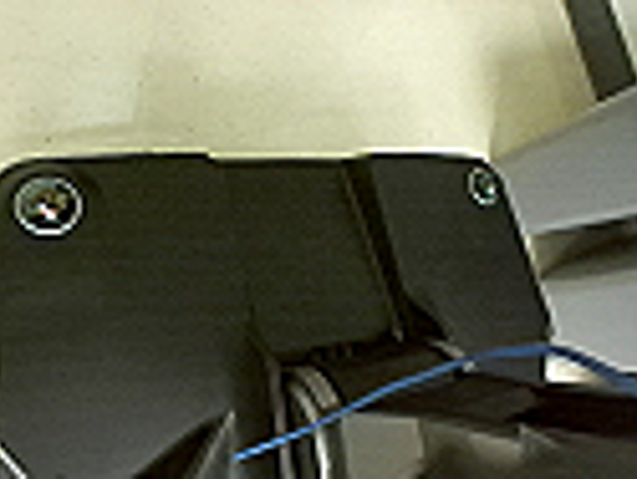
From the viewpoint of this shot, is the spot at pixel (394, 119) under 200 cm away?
yes
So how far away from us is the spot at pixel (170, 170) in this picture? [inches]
18.6 in
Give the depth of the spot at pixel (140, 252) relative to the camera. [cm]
44.0 cm
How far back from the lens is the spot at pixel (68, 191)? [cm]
41.7 cm
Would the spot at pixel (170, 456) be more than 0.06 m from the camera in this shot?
yes
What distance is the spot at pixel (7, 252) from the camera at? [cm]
39.5 cm
